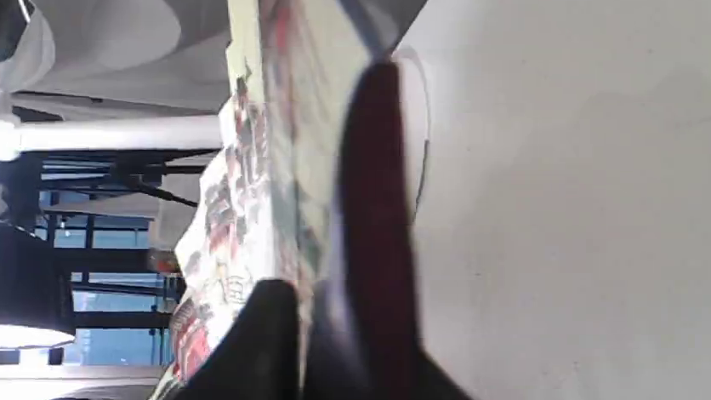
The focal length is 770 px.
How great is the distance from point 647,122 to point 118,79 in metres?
2.582

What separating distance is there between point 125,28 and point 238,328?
95.46 inches

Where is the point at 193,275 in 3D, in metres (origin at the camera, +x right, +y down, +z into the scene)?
(-0.056, 0.026, 0.265)

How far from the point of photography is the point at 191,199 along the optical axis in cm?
274.4

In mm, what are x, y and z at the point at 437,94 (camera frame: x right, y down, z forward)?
(60, -77, 561)

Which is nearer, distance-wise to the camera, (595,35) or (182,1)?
(595,35)

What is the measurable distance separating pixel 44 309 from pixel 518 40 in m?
3.758

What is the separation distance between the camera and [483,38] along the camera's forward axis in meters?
0.484

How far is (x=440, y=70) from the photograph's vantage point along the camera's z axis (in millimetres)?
558

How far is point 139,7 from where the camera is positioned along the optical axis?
2237 millimetres

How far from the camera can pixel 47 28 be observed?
91.26 inches

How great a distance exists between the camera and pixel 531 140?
413 mm

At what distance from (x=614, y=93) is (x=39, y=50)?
8.051 ft

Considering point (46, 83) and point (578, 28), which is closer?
point (578, 28)

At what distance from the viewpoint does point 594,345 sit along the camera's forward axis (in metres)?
0.348

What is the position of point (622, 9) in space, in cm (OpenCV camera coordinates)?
(11.5, -8.2, 33.7)

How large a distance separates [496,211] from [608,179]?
12.0cm

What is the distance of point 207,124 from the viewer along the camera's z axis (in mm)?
609

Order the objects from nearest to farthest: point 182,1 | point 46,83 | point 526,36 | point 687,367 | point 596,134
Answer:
point 687,367
point 596,134
point 526,36
point 182,1
point 46,83

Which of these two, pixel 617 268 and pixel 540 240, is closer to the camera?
pixel 617 268

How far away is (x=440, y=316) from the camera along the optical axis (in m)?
0.543

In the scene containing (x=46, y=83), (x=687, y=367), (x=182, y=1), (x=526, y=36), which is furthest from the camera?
(x=46, y=83)
